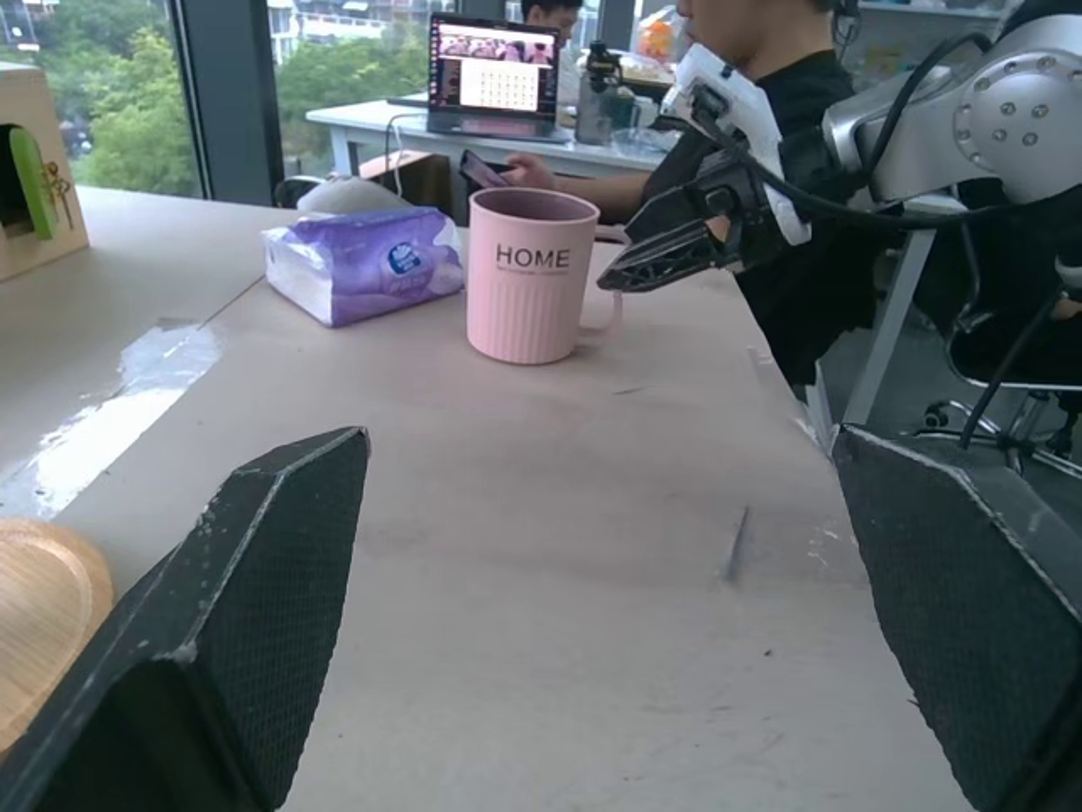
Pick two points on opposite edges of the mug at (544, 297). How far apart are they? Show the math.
True span ~ 11.0 cm
Endpoints: (542, 362), (550, 191)
Span in pixels = sqrt((550 - 542)**2 + (362 - 191)**2) = 171 px
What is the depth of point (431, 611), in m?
0.24
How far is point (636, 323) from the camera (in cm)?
48.2
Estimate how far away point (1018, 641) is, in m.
0.06
